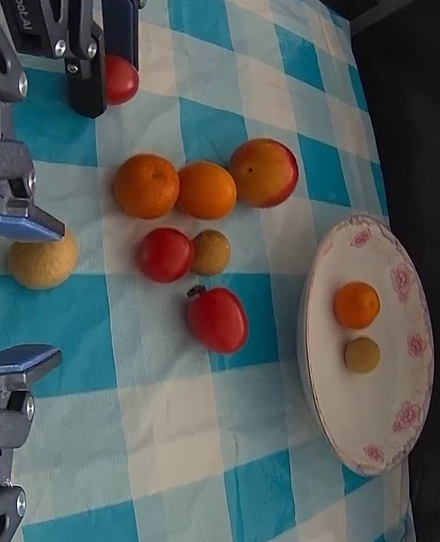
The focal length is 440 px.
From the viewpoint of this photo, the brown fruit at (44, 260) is 16.8 centimeters away.
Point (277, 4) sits 36.0 centimeters from the camera.
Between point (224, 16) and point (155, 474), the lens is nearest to point (155, 474).
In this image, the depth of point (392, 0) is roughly 46.2 centimeters.
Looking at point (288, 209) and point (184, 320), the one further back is point (288, 209).
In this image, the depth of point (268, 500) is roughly 24.5 centimeters.
